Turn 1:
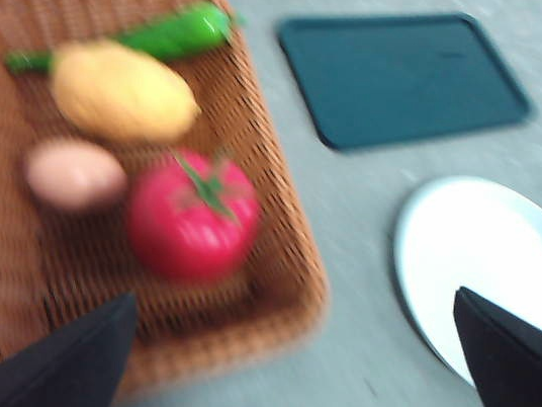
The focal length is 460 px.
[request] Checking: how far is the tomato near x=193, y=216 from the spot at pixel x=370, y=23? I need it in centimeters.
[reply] 35.5
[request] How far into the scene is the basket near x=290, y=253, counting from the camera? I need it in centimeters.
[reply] 30.0
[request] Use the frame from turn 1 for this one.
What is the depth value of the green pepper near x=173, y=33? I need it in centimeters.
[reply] 35.5
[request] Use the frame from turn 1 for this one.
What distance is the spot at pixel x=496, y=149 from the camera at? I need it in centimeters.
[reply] 46.7
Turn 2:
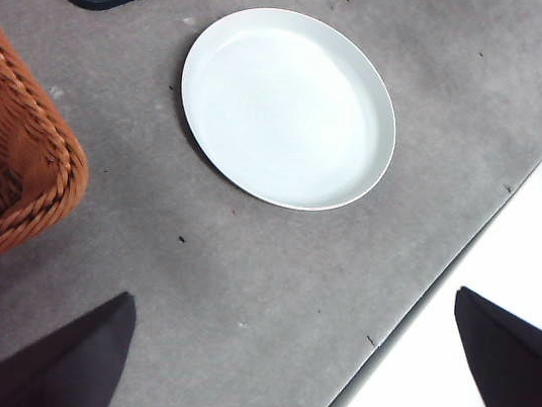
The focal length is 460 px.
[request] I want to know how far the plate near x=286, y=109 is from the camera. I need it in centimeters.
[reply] 39.0
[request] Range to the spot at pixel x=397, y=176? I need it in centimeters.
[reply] 40.8
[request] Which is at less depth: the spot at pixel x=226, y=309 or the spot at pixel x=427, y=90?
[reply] spot at pixel x=226, y=309
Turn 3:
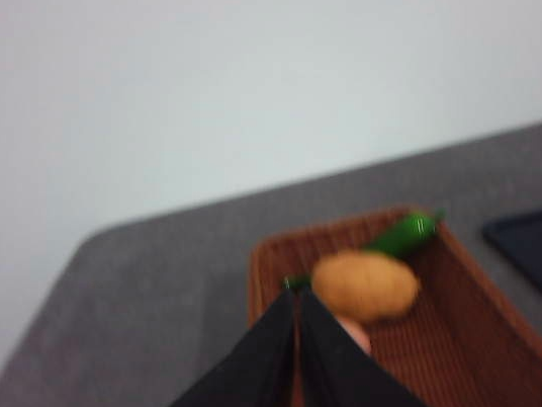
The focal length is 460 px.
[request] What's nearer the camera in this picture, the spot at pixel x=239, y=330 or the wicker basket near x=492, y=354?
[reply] wicker basket near x=492, y=354
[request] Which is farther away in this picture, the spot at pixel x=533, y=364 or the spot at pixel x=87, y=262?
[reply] spot at pixel x=87, y=262
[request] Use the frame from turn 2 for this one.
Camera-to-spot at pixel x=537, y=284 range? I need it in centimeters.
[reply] 41.7
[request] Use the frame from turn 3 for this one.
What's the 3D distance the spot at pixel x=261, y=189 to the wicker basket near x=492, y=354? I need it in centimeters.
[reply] 50.8
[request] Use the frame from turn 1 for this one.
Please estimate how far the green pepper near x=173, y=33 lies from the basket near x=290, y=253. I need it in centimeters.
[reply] 19.2
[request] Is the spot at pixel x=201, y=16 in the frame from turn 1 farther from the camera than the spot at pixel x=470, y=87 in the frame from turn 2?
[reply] Nope
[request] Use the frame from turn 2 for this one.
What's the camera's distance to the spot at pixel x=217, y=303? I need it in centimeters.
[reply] 32.2
